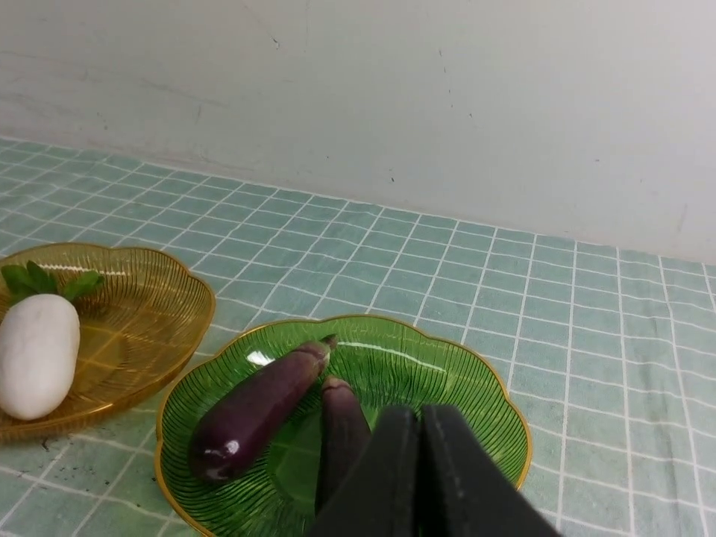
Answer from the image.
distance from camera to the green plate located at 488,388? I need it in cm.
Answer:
50.0 centimeters.
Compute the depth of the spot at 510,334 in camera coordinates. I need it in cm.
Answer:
62.0 centimeters.
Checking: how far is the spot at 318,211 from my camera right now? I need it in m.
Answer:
0.829 meters.
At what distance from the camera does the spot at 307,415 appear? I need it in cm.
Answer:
51.1 centimeters.
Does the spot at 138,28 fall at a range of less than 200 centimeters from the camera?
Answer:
Yes.
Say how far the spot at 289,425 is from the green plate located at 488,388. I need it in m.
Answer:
0.150 meters.
